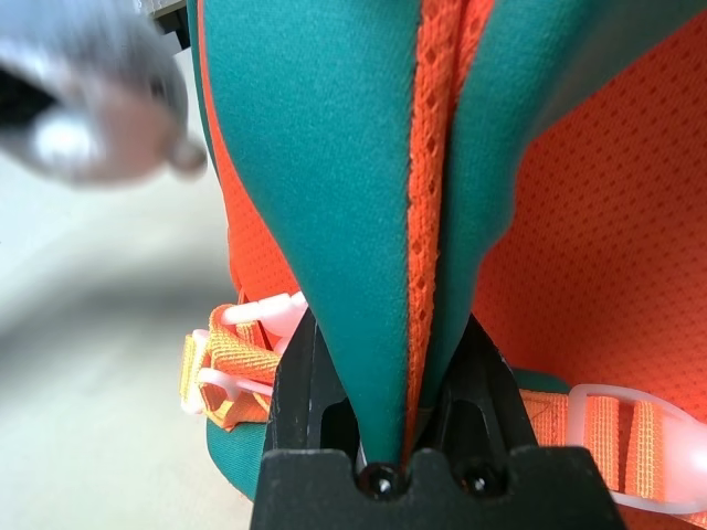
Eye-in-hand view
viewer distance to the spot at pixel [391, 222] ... 0.07 m
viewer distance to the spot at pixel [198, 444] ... 0.23 m
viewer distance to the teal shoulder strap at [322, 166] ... 0.08 m
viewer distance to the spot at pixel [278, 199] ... 0.08 m
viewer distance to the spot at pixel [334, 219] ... 0.08 m
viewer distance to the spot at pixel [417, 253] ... 0.07 m
